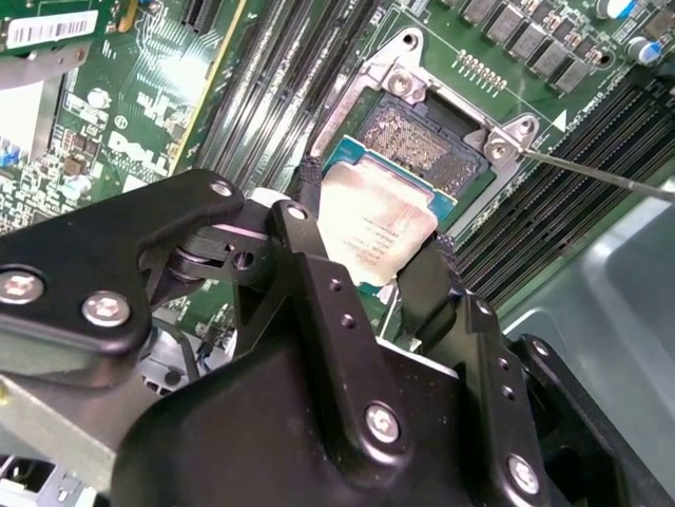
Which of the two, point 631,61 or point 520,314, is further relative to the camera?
point 520,314

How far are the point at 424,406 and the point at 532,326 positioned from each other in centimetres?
14.2

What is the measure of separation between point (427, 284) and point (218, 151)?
0.100m

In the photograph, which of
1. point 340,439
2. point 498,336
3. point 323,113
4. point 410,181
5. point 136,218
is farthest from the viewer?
point 323,113

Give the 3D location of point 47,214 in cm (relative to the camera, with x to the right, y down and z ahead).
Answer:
(-14.0, -1.8, 20.2)

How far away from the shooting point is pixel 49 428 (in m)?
0.057

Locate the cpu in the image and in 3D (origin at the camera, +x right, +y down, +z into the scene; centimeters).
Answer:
[368,247], at (1.2, -0.1, 15.2)

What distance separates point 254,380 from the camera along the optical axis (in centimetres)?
6.5

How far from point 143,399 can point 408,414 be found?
4.1cm

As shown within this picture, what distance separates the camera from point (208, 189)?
101 mm

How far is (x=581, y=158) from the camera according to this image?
16.5 cm

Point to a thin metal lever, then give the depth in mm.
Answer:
[601, 173], 125 mm

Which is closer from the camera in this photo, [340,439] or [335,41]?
[340,439]

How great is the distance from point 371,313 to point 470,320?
111 mm

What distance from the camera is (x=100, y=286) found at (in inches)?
2.51

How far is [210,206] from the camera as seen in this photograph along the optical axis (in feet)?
0.315

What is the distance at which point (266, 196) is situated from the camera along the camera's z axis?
12.0 cm

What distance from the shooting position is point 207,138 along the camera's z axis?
0.555 ft

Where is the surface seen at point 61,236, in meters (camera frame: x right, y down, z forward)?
(-0.045, -0.003, 0.068)
